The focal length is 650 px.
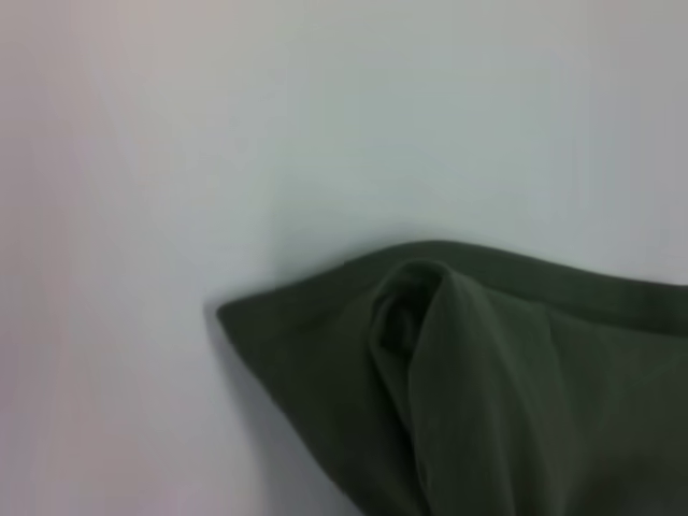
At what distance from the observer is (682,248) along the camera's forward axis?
37.8 centimetres

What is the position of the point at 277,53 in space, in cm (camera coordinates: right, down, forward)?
(-2.7, -9.6, 30.1)

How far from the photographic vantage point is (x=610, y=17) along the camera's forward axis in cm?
39.8

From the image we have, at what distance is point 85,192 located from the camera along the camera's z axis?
26.2 cm

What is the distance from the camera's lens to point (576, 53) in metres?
0.379

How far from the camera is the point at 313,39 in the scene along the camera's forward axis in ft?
1.019

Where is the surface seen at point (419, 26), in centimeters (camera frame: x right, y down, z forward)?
(4.2, -12.0, 33.4)

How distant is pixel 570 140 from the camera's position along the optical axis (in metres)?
0.361

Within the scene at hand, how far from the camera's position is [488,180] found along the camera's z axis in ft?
1.094

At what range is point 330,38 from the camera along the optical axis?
314 millimetres

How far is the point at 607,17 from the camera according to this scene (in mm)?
397

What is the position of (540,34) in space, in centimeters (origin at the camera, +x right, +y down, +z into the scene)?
(11.4, -12.8, 37.1)
